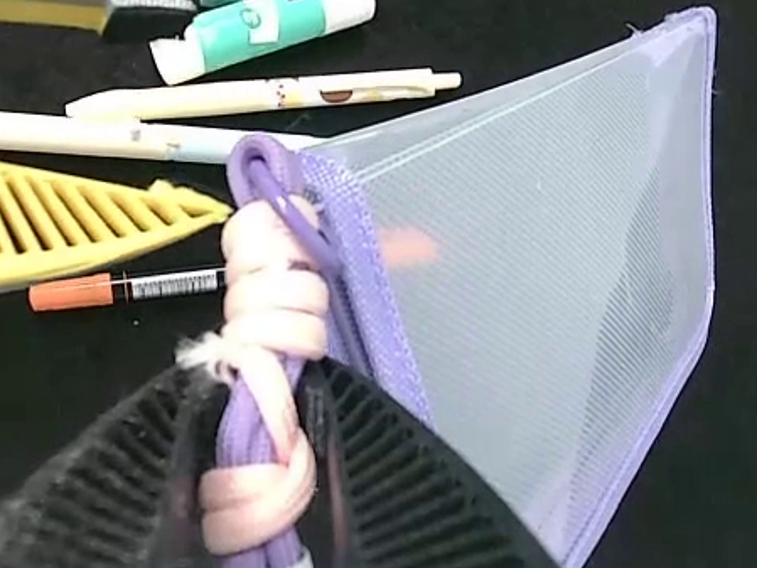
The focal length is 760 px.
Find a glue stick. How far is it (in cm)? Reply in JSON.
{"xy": [233, 34], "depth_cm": 26.2}
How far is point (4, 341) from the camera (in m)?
0.247
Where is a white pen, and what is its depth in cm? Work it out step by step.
Pixel: (402, 85)
Edge pixels: (66, 109), (461, 81)
Size in the image = sqrt((461 - 66)**2 + (109 - 81)**2) = 396 px
True size ~ 14.4 cm
Distance = focal length * true size / size in the image = 760 * 14.4 / 396 = 27.6 cm
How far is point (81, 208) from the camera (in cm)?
12.0
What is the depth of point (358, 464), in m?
0.096
